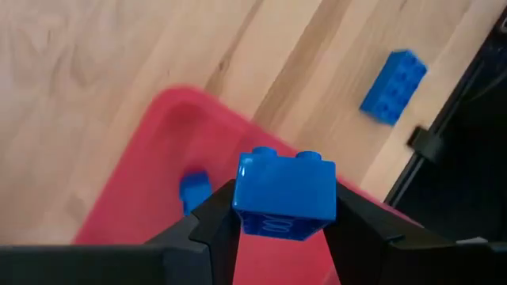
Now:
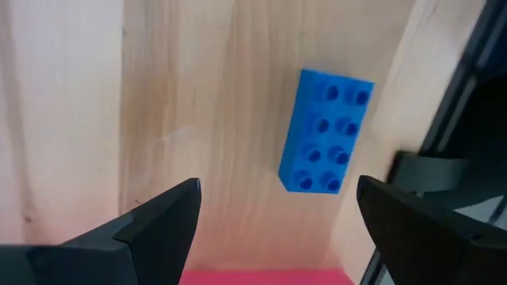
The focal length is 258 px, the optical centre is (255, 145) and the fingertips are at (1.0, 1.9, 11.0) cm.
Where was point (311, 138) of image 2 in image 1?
[395, 83]
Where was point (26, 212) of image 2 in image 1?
[223, 59]
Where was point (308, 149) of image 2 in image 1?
[391, 89]
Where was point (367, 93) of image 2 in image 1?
[425, 70]
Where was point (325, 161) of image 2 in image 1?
[396, 101]
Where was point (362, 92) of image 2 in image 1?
[423, 69]
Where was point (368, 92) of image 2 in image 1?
[426, 69]
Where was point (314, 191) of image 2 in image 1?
[384, 118]
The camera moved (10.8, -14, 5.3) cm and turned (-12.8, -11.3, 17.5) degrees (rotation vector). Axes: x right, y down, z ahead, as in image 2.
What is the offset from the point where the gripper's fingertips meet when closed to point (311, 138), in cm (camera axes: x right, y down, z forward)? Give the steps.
Same point in image 1: (395, 83)
Lens distortion: small
Without the rotation = (395, 83) rotated by (12.8, 11.3, -17.5) degrees = (447, -57)
Disparity in y = -57 - 138 = -195 px
Pixels from centre = -57 - 145 = -202 px
Depth = (focal length * move down - pixels from centre * move ahead) / disparity = (258 * (-14) - (-202) * 5.3) / (-195) = (-3612 - (-1070.6)) / (-195) = -2541.4 / (-195) = 13.0 cm
Right of the camera = (x - centre x) * depth / focal length = (311 - 255) * 13.0 / 258 = 2.8 cm
Down from the camera = (y - centre y) * depth / focal length = (138 - 145) * 13.0 / 258 = -0.4 cm
Offset = (right, down, depth) - fingertips = (2.8, -0.4, 13.0) - (1.0, 1.9, 11.0) = (1.8, -2.3, 2.0) cm
Between the fingers? no
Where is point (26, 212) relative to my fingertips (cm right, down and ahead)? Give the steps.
Same point in image 1: (223, 59)
Lens distortion: small
Without the rotation = (223, 59) rotated by (12.8, 11.3, -17.5) degrees = (237, -1)
Disparity in y = -1 - 212 = -213 px
Pixels from centre = -1 - 145 = -146 px
Depth = (focal length * move down - pixels from centre * move ahead) / disparity = (258 * (-14) - (-146) * 5.3) / (-213) = (-3612 - (-773.8)) / (-213) = -2838.2 / (-213) = 13.3 cm
Right of the camera ~ -12.0 cm
Down from the camera ~ 3.5 cm
Offset = (right, down, depth) - fingertips = (-12.0, 3.5, 13.3) - (1.0, 1.9, 11.0) = (-13.0, 1.6, 2.3) cm
Between the fingers? no
